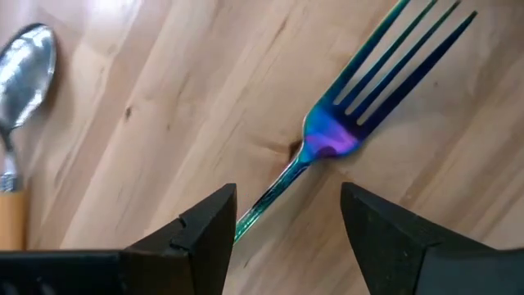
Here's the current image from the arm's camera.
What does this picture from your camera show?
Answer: It shows an iridescent fork and part of a silver spoon on a wooden surface, with black gripper fingers at the bottom.
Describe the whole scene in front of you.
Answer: A shiny fork with a blue, purple and teal iridescent finish lies diagonally on a light wooden surface, with its tines toward the upper right. Part of a silver spoon with a tan handle is visible at the left edge. My two black gripper fingers are at the bottom of the view, on either side of the fork's handle.
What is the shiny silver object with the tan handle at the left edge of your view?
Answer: It is a spoon.
hand lined up w/ the fork at [331, 138] to within 47 mm? Return a boolean.
Answer: true
